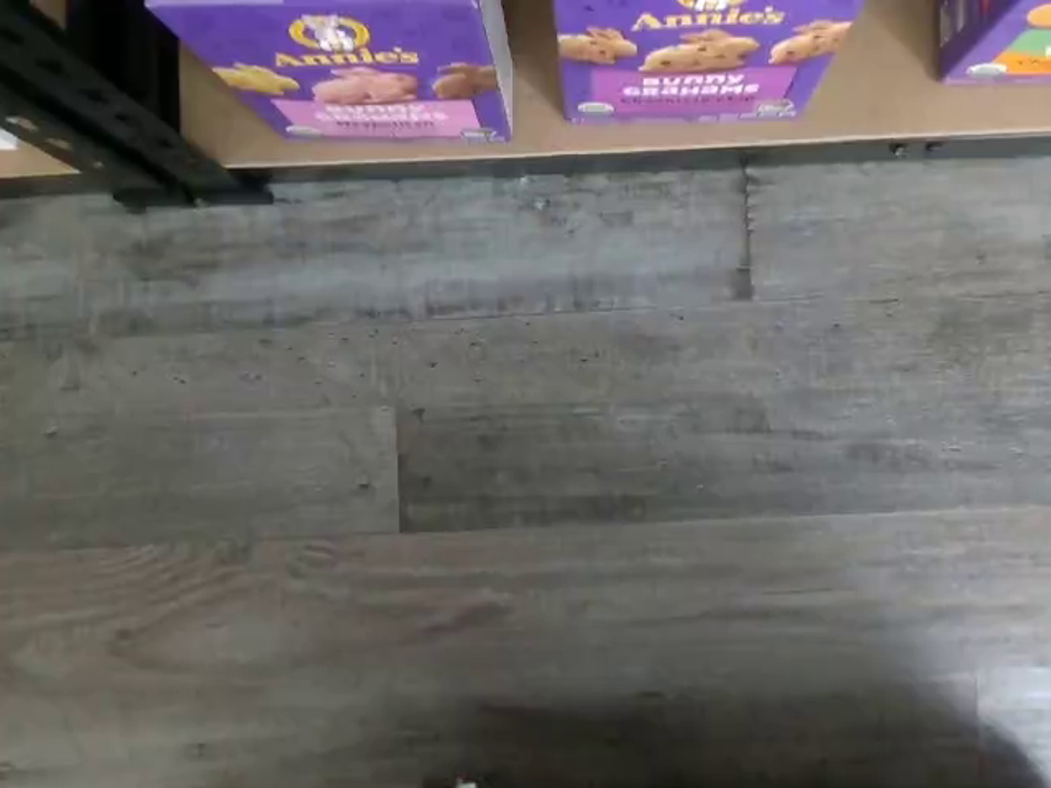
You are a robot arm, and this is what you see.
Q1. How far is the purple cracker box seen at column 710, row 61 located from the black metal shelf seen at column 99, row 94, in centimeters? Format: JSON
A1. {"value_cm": 29.8}

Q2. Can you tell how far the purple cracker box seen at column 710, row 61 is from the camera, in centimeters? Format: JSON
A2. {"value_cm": 49.6}

